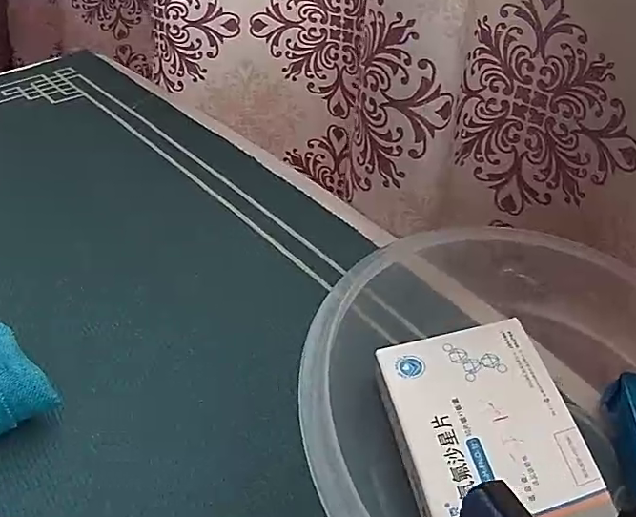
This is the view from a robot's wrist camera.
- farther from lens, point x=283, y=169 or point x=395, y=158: point x=283, y=169
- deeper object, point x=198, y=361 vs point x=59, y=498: point x=198, y=361
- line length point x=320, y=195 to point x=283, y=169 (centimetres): 4
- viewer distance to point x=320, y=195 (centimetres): 36
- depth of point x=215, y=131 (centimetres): 41
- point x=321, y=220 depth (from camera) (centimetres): 33
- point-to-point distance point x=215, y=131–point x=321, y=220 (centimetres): 13
